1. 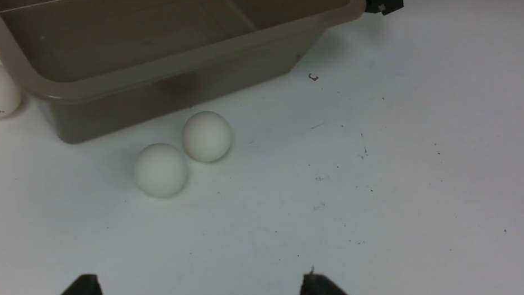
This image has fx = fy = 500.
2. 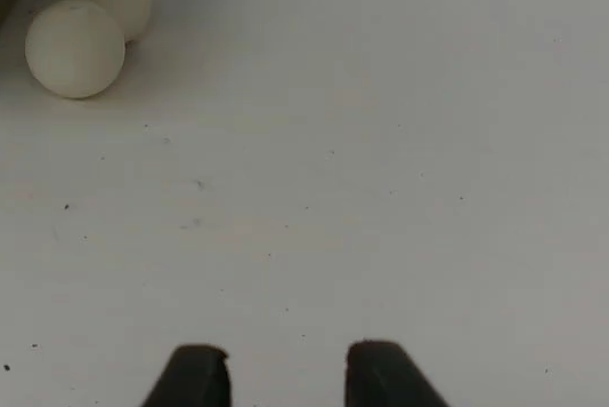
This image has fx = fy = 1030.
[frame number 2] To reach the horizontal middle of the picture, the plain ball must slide right.
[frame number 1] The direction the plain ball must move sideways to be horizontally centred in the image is right.
